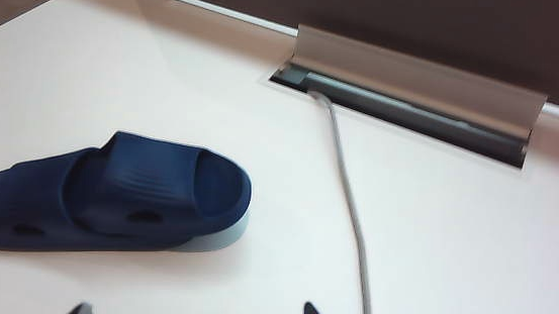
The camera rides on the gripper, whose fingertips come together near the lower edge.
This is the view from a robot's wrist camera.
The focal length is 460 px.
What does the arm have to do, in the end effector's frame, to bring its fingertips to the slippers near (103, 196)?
13.1 cm to the left, 20.3 cm down, 28.5 cm forward.

